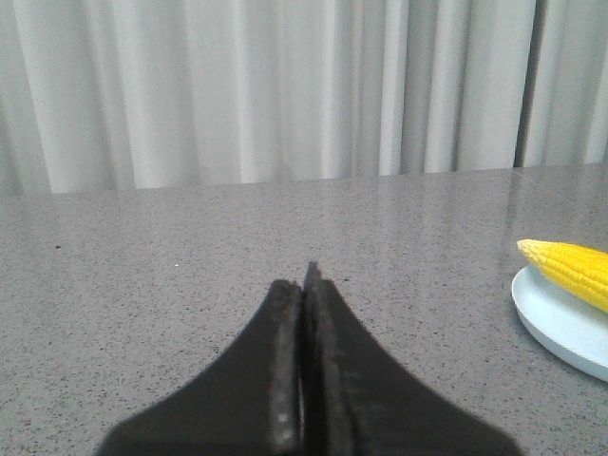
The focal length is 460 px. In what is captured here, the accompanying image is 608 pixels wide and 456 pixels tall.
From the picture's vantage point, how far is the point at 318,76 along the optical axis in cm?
74.5

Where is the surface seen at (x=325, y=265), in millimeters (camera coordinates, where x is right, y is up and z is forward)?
(23, -64, 509)

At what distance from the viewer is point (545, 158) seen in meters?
0.851

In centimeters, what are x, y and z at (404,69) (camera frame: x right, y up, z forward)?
(16.0, 22.0, 75.2)

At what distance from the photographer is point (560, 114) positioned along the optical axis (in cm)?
82.8

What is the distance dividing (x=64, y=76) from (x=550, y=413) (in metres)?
0.739

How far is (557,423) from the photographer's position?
1.001 ft

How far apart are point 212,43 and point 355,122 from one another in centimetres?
26.2

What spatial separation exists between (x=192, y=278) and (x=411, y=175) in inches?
17.88

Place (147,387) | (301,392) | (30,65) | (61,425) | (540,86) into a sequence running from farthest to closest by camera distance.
(540,86) > (30,65) > (147,387) > (61,425) > (301,392)

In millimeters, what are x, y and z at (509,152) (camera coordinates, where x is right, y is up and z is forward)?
(358, 95, 818)

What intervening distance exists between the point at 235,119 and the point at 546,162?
0.564 meters

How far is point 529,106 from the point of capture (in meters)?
0.809

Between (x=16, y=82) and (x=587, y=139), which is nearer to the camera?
(x=16, y=82)

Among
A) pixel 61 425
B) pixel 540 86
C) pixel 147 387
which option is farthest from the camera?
pixel 540 86

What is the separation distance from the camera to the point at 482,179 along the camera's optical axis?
77.1 centimetres

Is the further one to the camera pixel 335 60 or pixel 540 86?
pixel 540 86

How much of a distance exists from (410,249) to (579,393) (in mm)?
237

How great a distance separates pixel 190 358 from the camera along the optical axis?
0.373 metres

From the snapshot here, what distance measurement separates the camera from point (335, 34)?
711mm

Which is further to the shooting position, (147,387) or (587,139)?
(587,139)

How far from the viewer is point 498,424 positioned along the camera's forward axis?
306 millimetres

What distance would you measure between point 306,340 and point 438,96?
0.736m
